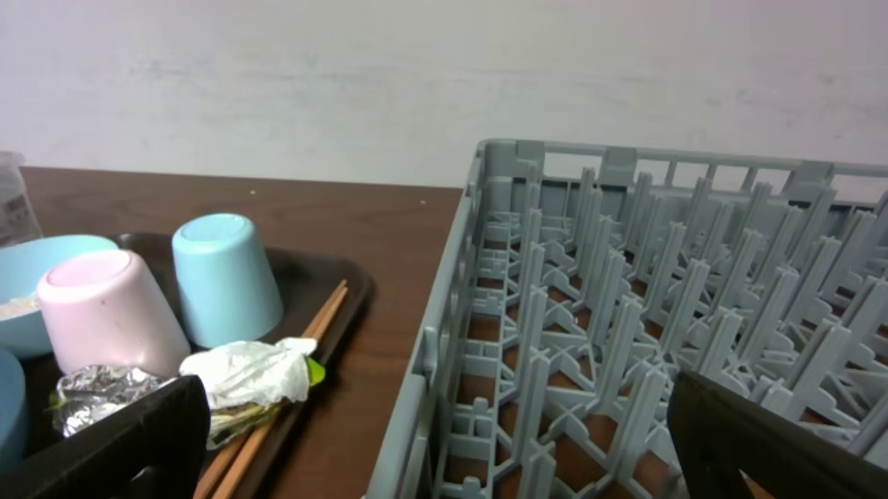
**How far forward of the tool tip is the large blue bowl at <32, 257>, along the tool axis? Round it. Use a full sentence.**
Depth-wise, along the approach, the large blue bowl at <32, 257> lies in front of the fingers by 10 inches.

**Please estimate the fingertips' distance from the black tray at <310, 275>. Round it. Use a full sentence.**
The black tray sits 14 inches from the gripper's fingertips.

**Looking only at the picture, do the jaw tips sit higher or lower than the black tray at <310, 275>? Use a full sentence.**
In the picture, the jaw tips appear lower than the black tray at <310, 275>.

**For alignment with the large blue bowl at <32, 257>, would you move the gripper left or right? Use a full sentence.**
The large blue bowl at <32, 257> lies to the gripper's left.

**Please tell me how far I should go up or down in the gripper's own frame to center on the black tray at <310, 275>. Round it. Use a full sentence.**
The up/down move of the end effector in its own frame that lines it up with the black tray at <310, 275> is 5 inches down.

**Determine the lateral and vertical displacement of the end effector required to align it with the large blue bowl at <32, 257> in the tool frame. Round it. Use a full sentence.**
Aligning the claw with the large blue bowl at <32, 257> in the tool frame takes 13 inches left and 3 inches down.

